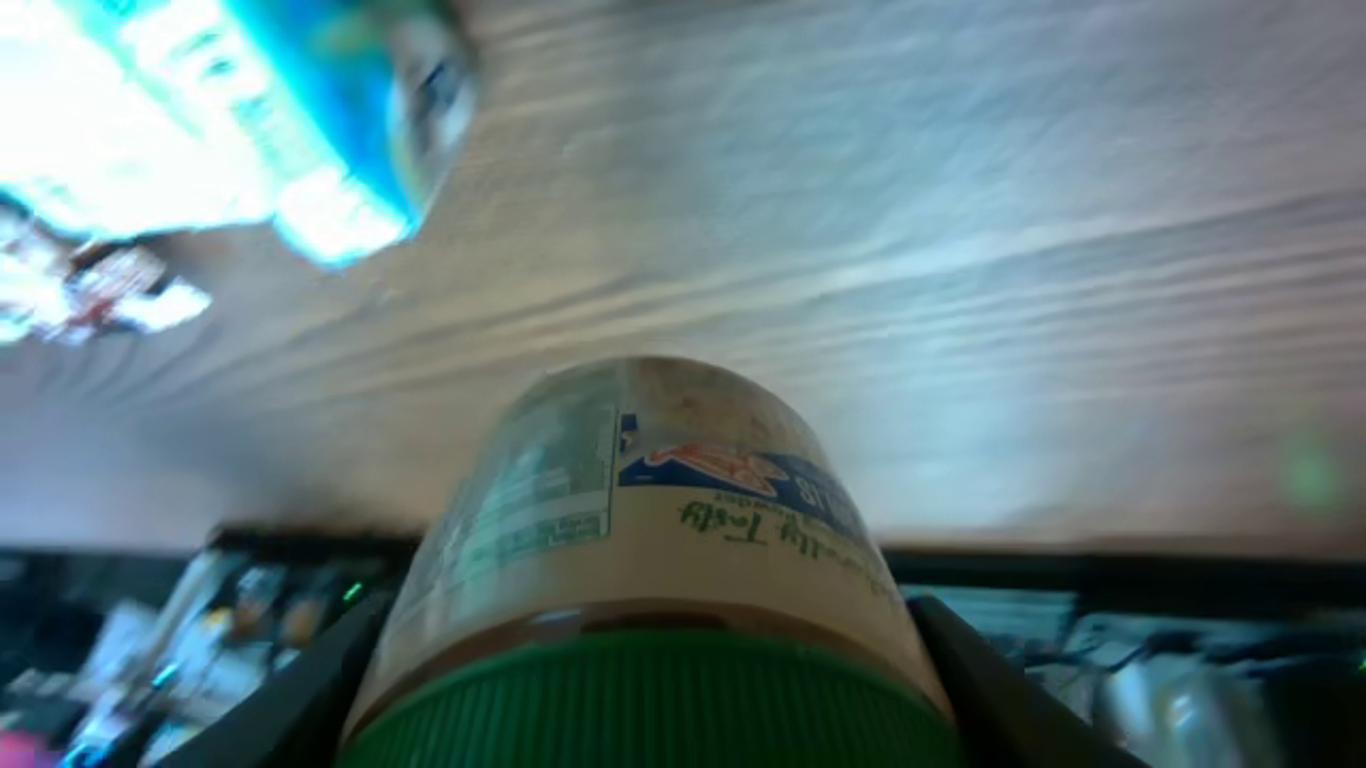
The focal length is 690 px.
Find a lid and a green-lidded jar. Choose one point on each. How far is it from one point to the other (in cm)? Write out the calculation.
Lid: pixel (647, 696), depth ~ 5.9 cm
Green-lidded jar: pixel (647, 619), depth ~ 6.4 cm
Offset in the image plane ~ 0.5 cm
Depth offset = 6.4 - 5.9 = 0.5 cm
Distance = sqrt(offset in the image plane**2 + depth offset**2) = sqrt(0.5**2 + 0.5**2) = 0.7 cm
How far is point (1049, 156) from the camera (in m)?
0.151
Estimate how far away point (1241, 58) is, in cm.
12.8
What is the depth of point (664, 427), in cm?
8.9
